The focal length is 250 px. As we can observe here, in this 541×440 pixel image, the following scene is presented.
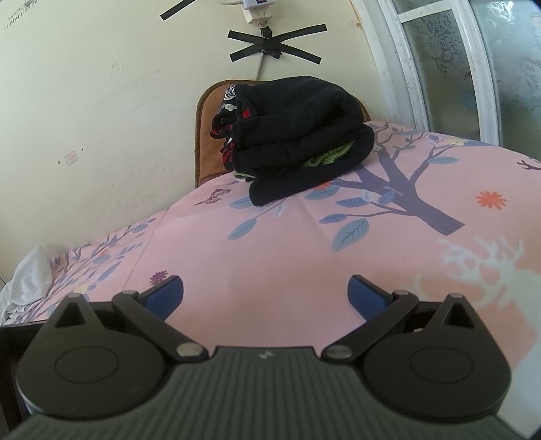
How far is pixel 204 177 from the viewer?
48.2 cm

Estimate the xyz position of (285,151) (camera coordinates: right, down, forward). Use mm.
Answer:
(23, -81, 284)

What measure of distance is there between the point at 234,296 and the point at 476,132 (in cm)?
53.0

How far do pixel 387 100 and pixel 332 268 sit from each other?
0.511 meters

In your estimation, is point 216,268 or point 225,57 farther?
point 225,57

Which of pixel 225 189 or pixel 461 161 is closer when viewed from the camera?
pixel 461 161

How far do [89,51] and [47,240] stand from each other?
0.462 metres

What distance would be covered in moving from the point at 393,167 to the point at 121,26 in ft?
1.825

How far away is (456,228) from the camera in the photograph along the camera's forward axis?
0.151 m

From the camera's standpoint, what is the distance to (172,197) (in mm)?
508

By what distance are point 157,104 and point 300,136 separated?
0.317 meters

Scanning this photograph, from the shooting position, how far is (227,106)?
36.2cm

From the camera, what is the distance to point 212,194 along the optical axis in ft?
1.359

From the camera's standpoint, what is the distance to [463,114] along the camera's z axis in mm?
360

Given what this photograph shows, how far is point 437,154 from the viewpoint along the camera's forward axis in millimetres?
254

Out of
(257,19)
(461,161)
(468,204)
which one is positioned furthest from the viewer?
(257,19)

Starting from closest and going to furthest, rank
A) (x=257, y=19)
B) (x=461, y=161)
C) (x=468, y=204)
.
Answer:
(x=468, y=204) → (x=461, y=161) → (x=257, y=19)

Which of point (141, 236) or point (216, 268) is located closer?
point (216, 268)

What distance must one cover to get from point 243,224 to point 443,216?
20.3 cm

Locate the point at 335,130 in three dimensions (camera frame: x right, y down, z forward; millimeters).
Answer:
(78, -103, 267)

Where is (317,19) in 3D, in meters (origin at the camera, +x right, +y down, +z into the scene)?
(0.109, -0.430, 0.403)

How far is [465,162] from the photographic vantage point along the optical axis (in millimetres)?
214

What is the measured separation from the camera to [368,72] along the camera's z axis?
18.69 inches
